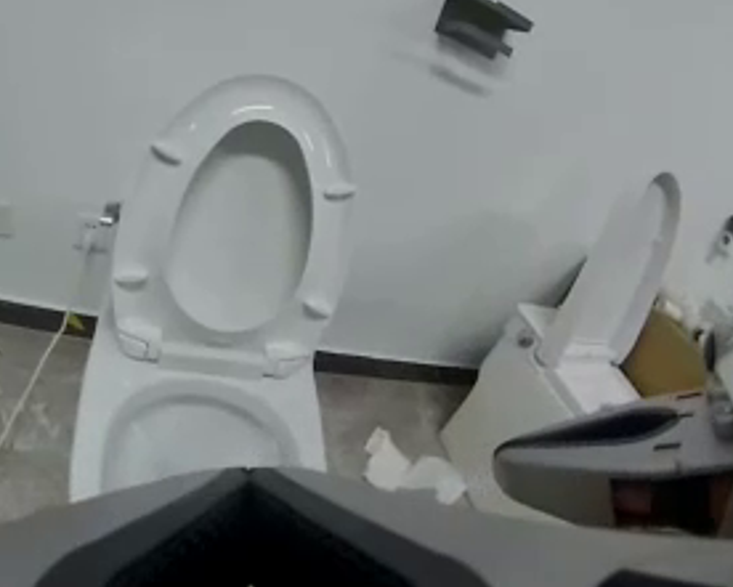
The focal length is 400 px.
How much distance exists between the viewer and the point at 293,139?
521 millimetres

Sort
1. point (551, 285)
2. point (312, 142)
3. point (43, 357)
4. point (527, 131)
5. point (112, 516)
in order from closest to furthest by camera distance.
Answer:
point (112, 516) < point (312, 142) < point (43, 357) < point (527, 131) < point (551, 285)

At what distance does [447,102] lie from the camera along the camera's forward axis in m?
0.89

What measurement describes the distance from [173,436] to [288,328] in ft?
0.95

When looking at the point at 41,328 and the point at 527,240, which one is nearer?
the point at 41,328

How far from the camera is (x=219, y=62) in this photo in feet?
2.21

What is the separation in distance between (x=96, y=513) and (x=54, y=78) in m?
0.87

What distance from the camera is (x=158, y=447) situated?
0.61 m

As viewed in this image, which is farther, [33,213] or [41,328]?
[41,328]

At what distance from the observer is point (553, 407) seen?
3.159 feet

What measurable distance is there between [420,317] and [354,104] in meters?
0.69

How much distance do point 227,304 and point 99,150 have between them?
1.541ft

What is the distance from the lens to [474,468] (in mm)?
1144

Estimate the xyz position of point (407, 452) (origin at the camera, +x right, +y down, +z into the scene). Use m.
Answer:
(0.135, 0.469, 1.188)

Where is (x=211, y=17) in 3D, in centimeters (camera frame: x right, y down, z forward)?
(-26.1, -52.9, 61.7)

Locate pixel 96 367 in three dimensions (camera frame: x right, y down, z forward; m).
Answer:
(-0.389, 0.118, 0.493)

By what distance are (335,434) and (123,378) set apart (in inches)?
28.62

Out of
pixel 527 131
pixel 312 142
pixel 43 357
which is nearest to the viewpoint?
pixel 312 142

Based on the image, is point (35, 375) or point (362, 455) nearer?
point (35, 375)

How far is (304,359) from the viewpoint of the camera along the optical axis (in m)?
0.67

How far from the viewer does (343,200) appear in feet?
1.93

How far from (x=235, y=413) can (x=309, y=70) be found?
0.68 metres

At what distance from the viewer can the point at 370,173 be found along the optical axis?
940 mm
